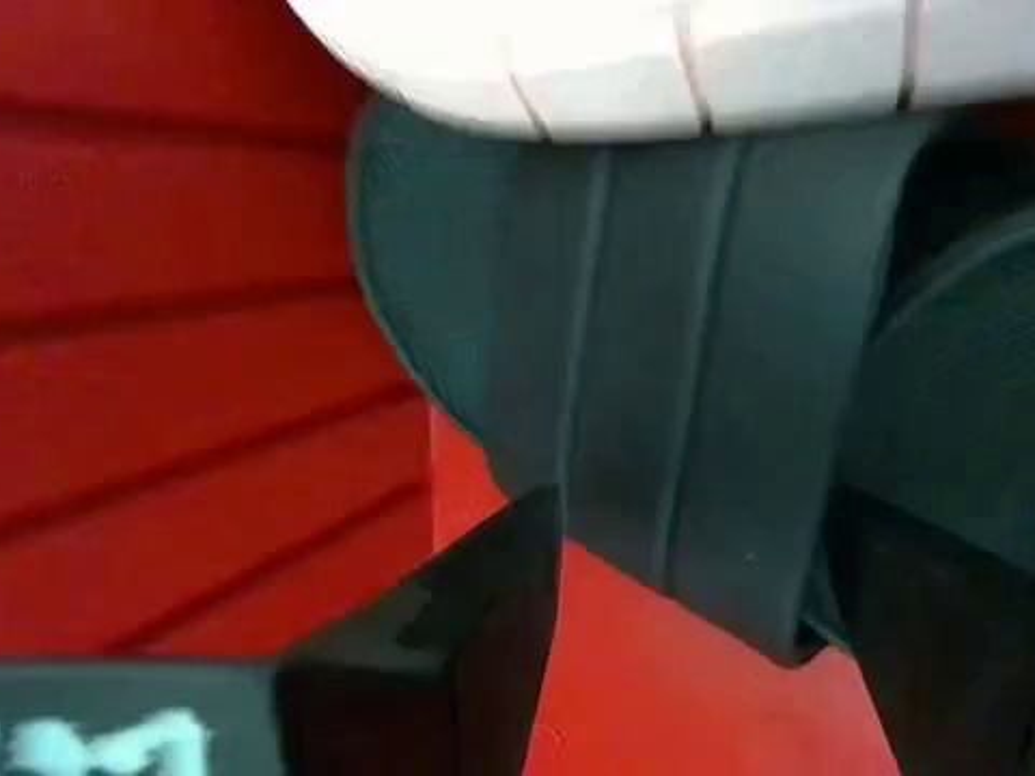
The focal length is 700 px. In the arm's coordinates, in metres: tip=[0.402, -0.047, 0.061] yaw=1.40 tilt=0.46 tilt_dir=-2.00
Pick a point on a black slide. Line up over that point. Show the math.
Black slide: pixel (665, 410)
Spot straight below the gripper: (690, 509)
Offset right in the picture ≈ -0.004 m
Offset up in the picture ≈ 0.016 m
Picture right, in the arm's axes = (cos(yaw), sin(yaw)) = (cos(1.40), sin(1.40)) = (0.170, 0.985)
Picture up, in the arm's axes = (-sin(yaw), cos(yaw)) = (-0.985, 0.170)
Move = offset right × picture right + offset up × picture up = -0.004 × (0.170, 0.985) + 0.016 × (-0.985, 0.170) = (-0.016, -0.001) m
Goal = tip + move = (0.402, -0.047) + (-0.016, -0.001) = (0.386, -0.048) m
Distance to move = √((-0.016)² + (-0.001)²) = 0.016 m
Lined up to begin with (within 0.02 m)? 0.016 < 0.02, so yes
